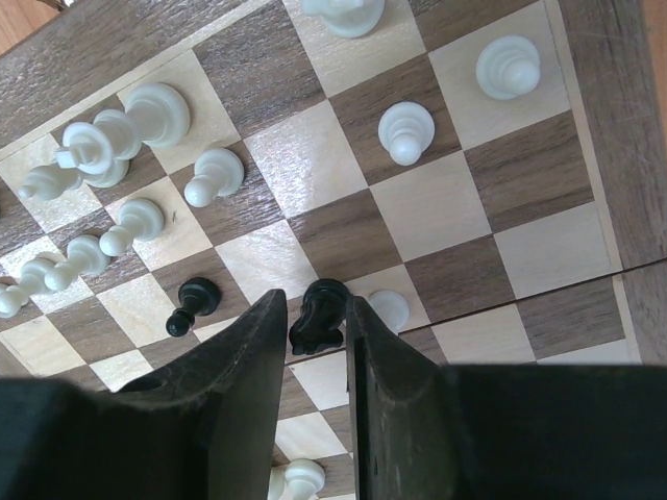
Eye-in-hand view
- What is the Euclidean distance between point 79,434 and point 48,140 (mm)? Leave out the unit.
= 150
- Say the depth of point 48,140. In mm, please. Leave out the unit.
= 152
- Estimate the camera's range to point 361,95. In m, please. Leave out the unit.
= 0.130
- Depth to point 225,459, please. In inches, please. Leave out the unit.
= 2.6
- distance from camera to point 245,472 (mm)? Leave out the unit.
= 80
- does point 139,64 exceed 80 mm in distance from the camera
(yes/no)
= yes
